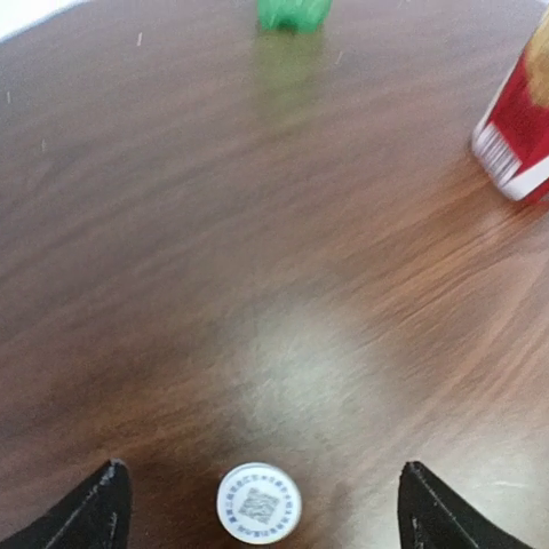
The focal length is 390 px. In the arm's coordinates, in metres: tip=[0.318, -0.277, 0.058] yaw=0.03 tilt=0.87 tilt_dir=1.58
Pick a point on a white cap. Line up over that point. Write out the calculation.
White cap: at (259, 498)
Going straight down, the gripper lands at: (263, 478)
Gap right in the image ≈ -0.001 m
Gap up in the image ≈ -0.008 m
Image right, in the arm's axes = (cos(yaw), sin(yaw)) = (cos(0.03), sin(0.03)) = (1.000, 0.030)
Image up, in the arm's axes = (-sin(yaw), cos(yaw)) = (-0.030, 1.000)
Move = gap right × image right + gap up × image up = -0.001 × (1.000, 0.030) + (-0.008) × (-0.030, 1.000) = (-0.001, -0.008) m
Target = tip + move = (0.318, -0.277) + (-0.001, -0.008) = (0.317, -0.285) m
Length of the move = √((-0.001)² + (-0.008)²) = 0.008 m
Lined up before the move (within 0.02 m)? 0.008 < 0.02, so yes
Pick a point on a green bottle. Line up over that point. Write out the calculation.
Green bottle: at (302, 16)
Going straight down, the gripper lands at: (263, 478)
Gap right in the image ≈ 0.029 m
Gap up in the image ≈ 0.292 m
Image right, in the arm's axes = (cos(yaw), sin(yaw)) = (cos(0.03), sin(0.03)) = (1.000, 0.030)
Image up, in the arm's axes = (-sin(yaw), cos(yaw)) = (-0.030, 1.000)
Move = gap right × image right + gap up × image up = 0.029 × (1.000, 0.030) + 0.292 × (-0.030, 1.000) = (0.020, 0.293) m
Target = tip + move = (0.318, -0.277) + (0.020, 0.293) = (0.338, 0.016) m
Length of the move = √(0.020² + 0.293²) = 0.294 m
Lined up before the move (within 0.02 m)? 0.294 ≥ 0.02, so no
